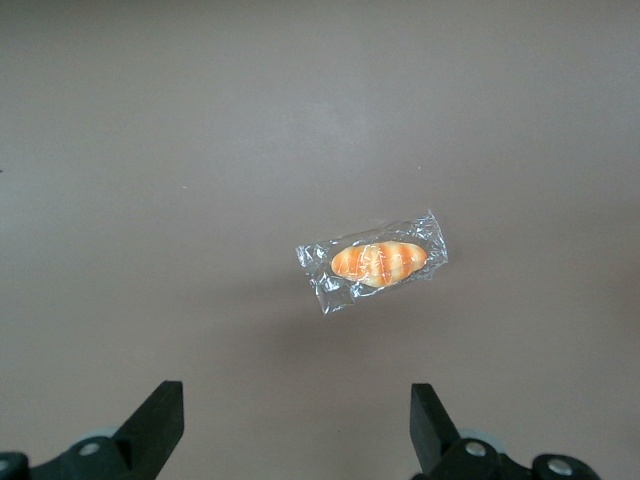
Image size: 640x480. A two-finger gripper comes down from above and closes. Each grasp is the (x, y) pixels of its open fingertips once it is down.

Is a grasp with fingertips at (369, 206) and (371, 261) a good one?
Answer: No

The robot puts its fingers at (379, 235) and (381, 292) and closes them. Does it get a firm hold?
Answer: Yes

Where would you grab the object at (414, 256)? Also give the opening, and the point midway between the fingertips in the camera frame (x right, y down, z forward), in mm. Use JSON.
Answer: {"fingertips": [[379, 233], [380, 294]], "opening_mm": 90, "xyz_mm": [82, 28, 563]}

